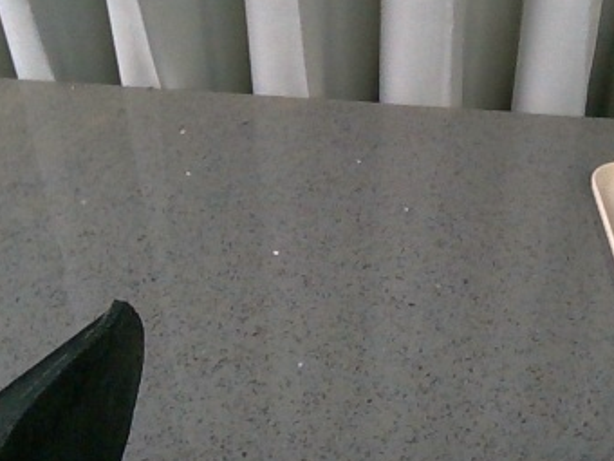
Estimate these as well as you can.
Input: The spot at pixel (591, 409): less than 20 cm from camera? Answer yes or no.
Output: no
Input: Taking depth into account, what's the distance between the spot at pixel (484, 179) and the spot at pixel (591, 409)?
Output: 24 cm
Input: In terms of depth, which comes first from the camera: the spot at pixel (576, 33) or the spot at pixel (325, 427)?
Output: the spot at pixel (325, 427)
Input: Guess how far the spot at pixel (484, 179) is from the lens.
Output: 58 cm
Input: How far is the spot at pixel (298, 75) to the spot at pixel (325, 427)?
Output: 40 cm
Input: Say the depth of the spot at pixel (58, 288).
Output: 48 cm
Input: How far does the camera sit from the spot at pixel (591, 349)?
Output: 42 cm
